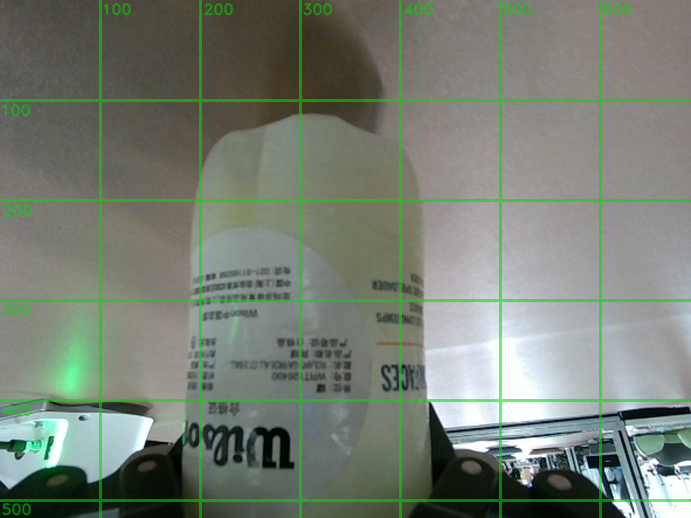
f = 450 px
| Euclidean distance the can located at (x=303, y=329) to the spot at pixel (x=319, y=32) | 83mm. |
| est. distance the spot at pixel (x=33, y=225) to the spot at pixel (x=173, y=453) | 144mm. |
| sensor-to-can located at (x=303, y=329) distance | 102mm. |
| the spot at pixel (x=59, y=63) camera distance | 131mm. |
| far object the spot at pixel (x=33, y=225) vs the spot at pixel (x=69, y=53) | The spot at pixel (x=33, y=225). |
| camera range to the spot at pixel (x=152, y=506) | 89mm. |
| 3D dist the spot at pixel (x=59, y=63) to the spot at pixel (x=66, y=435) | 570mm. |
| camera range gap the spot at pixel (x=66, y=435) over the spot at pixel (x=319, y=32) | 427mm. |
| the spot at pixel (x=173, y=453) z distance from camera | 120mm. |
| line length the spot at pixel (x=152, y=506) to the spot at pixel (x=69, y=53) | 121mm. |
